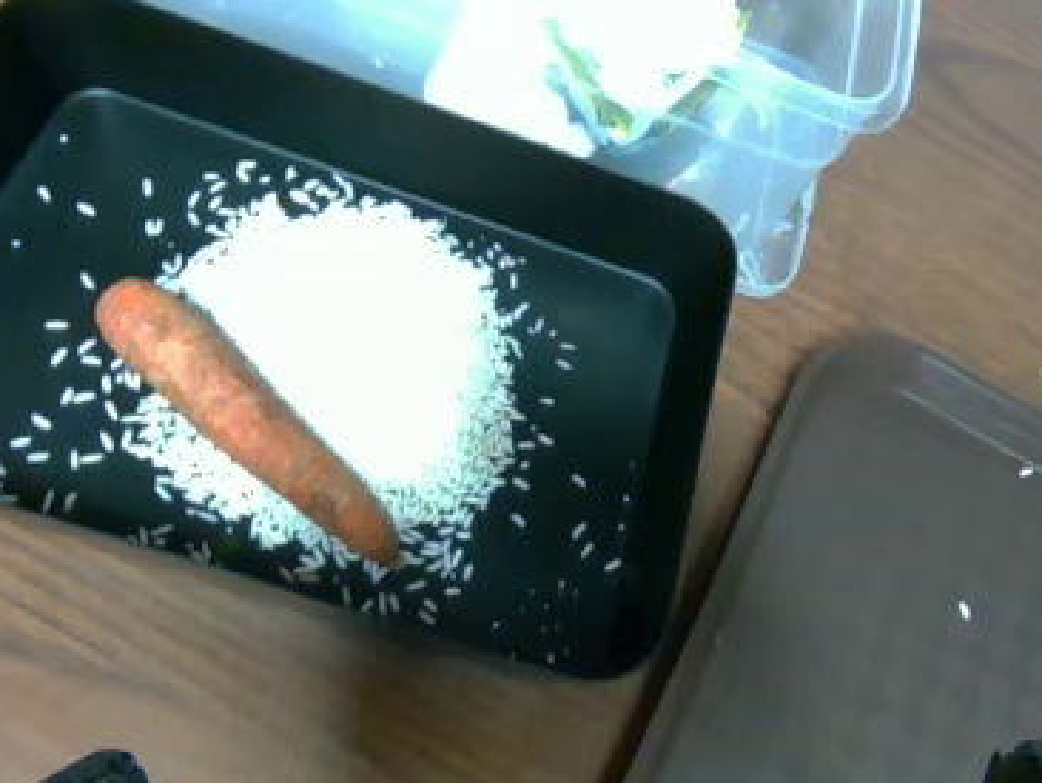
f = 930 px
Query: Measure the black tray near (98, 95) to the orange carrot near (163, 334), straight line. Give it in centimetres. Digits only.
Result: 13.2
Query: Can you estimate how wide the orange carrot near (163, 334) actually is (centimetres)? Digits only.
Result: 2.4
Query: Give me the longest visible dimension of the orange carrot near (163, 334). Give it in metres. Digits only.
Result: 0.125
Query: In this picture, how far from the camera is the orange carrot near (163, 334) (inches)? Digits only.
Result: 11.6
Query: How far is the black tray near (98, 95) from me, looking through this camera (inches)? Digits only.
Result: 14.1
